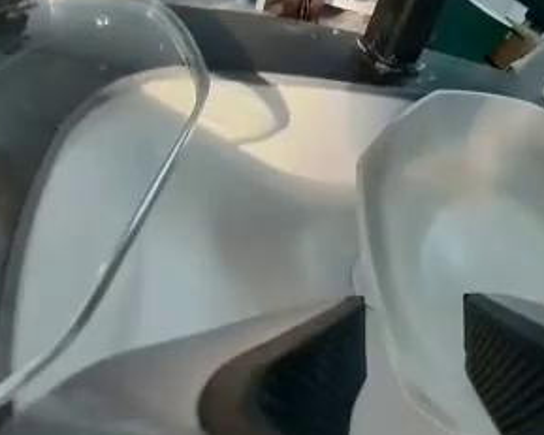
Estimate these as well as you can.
(1) the depth at the point at <240, 153>? Round it.
Solution: 22cm
(2) what is distance of the point at <509, 319> to the camera
Round it.
Solution: 6cm
(3) how far is the point at <366, 136> from the point at <209, 63> in real life
Round it.
Solution: 13cm
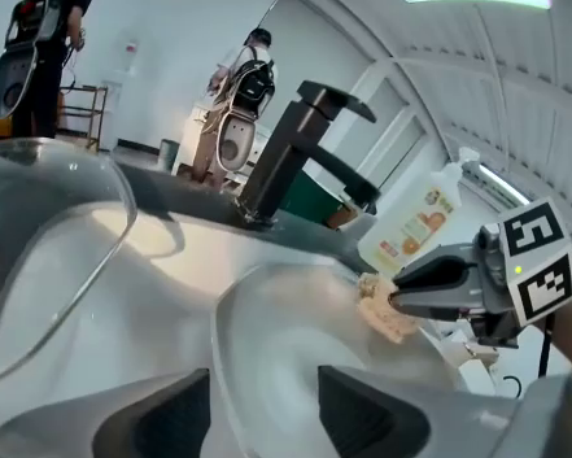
(4) the depth at the point at <419, 149>? Round it.
Solution: 339cm
(5) what is distance of the point at <419, 164> to the camera
Round it.
Solution: 350cm
(6) how far is the point at <392, 258> from the point at <419, 149> in real life
Round it.
Solution: 411cm
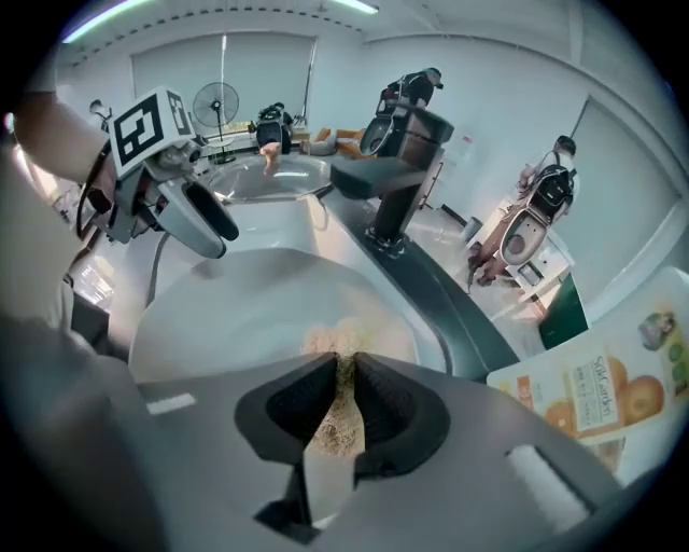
(7) the depth at the point at <322, 209>? Round it.
Solution: 31cm
(8) what is distance of the point at <470, 259> to the camera
Round it.
Solution: 152cm
(9) how far is the point at <470, 259> from the point at <490, 268> in real life
Round it.
Solution: 26cm
